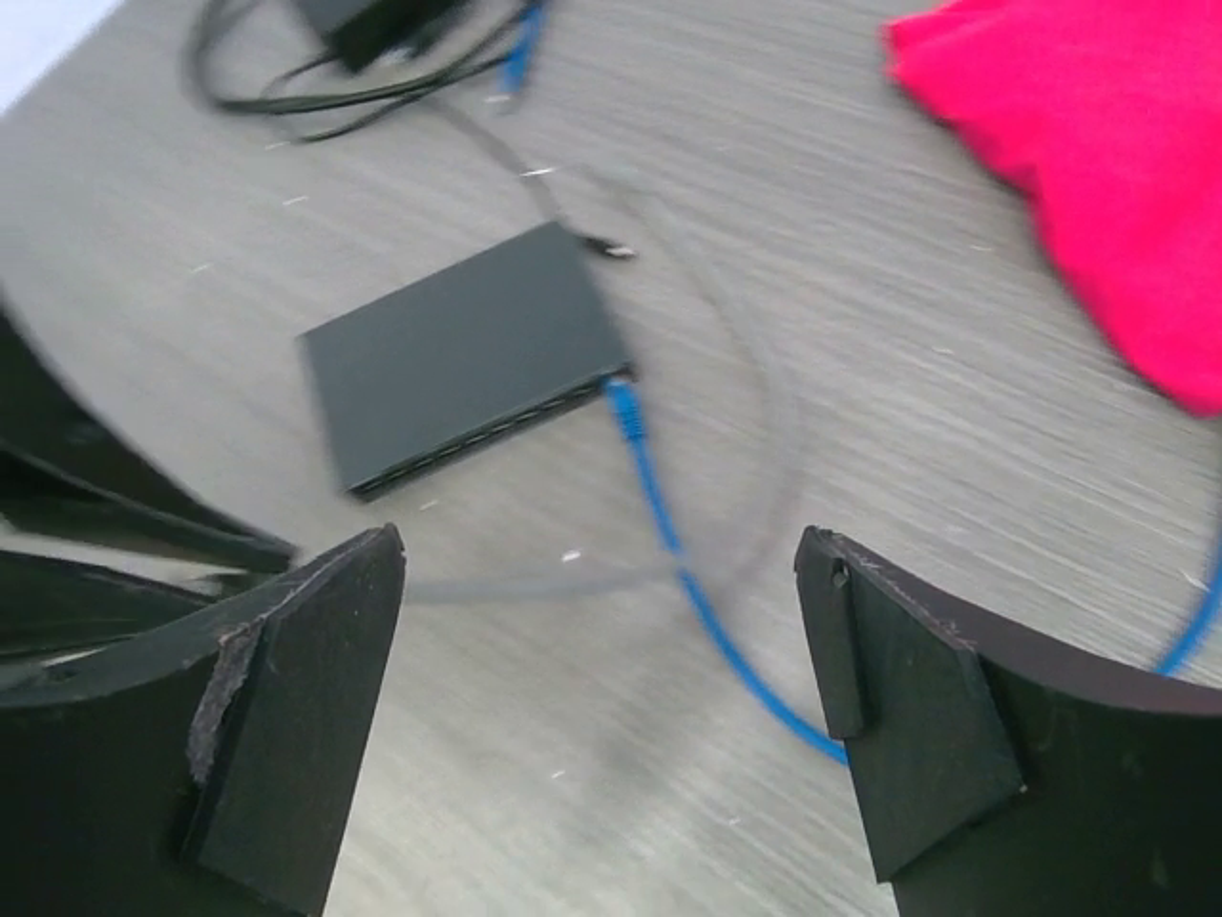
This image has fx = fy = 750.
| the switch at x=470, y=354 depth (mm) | 378 |
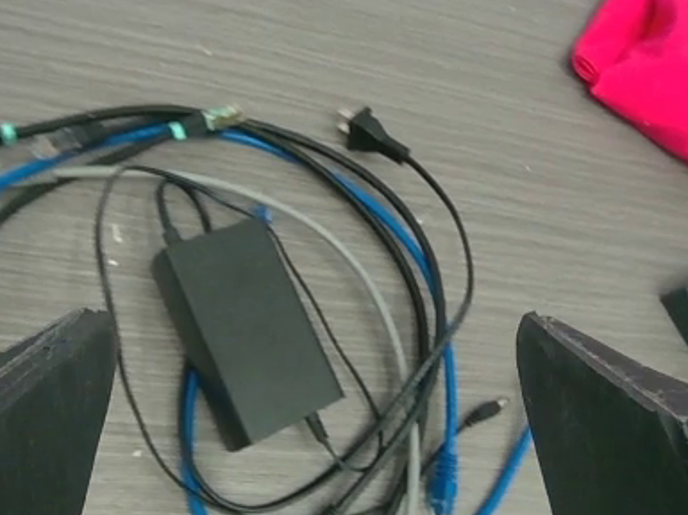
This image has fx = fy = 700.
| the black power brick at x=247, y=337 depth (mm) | 337 |
